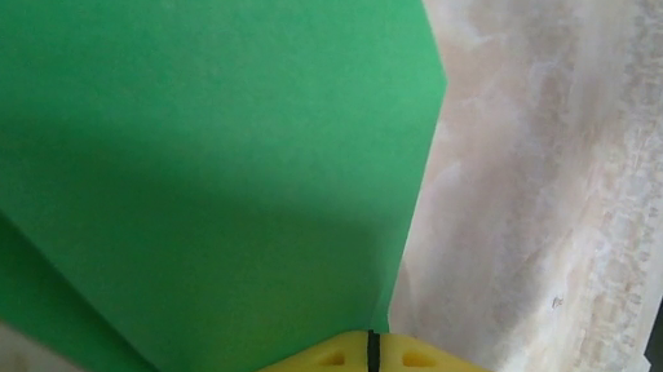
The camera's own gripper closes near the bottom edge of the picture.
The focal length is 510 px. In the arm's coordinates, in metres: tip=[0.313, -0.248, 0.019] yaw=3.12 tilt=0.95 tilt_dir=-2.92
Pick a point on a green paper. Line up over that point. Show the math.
Green paper: pixel (204, 82)
Where the gripper would land: (353, 349)
Gap right in the image ≈ -0.029 m
Gap up in the image ≈ 0.052 m
Image right, in the arm's axes = (cos(yaw), sin(yaw)) = (cos(3.12), sin(3.12)) = (-1.000, 0.022)
Image up, in the arm's axes = (-sin(yaw), cos(yaw)) = (-0.022, -1.000)
Move = gap right · image right + gap up · image up = -0.029 · (-1.000, 0.022) + 0.052 · (-0.022, -1.000) = (0.028, -0.053) m
Target = tip + move = (0.313, -0.248) + (0.028, -0.053) = (0.341, -0.301) m
Distance to move = √(0.028² + (-0.053)²) = 0.060 m
Lined up already (within 0.02 m)? 0.060 ≥ 0.02, so no
